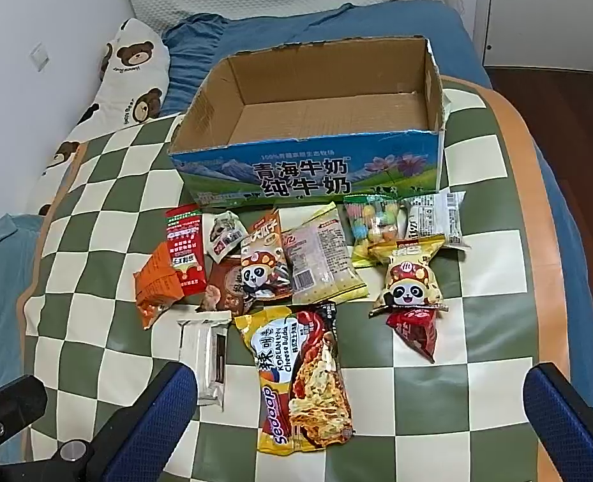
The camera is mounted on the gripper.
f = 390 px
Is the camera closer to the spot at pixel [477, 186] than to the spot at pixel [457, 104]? yes
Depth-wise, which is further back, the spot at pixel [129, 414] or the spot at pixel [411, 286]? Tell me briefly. Looks like the spot at pixel [411, 286].
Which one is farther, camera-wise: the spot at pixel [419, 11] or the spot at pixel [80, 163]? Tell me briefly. The spot at pixel [419, 11] is the farther one.
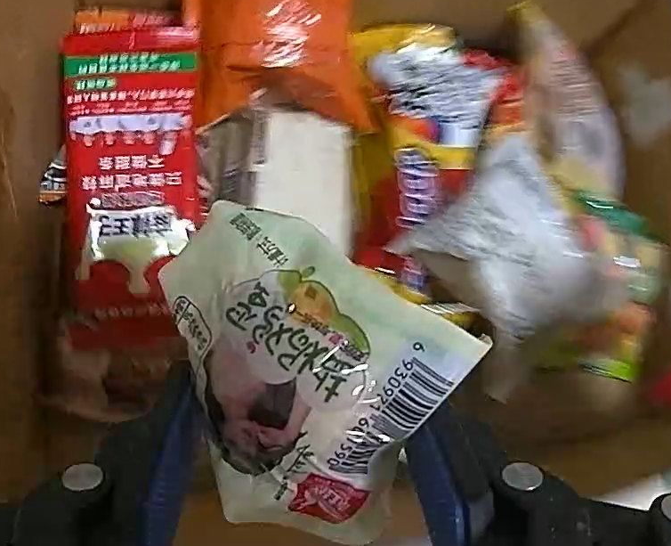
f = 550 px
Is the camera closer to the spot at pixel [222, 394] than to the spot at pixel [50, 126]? yes
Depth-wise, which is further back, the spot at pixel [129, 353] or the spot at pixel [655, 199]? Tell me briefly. Looks like the spot at pixel [655, 199].
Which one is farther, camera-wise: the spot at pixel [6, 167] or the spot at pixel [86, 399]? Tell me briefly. The spot at pixel [86, 399] is the farther one.
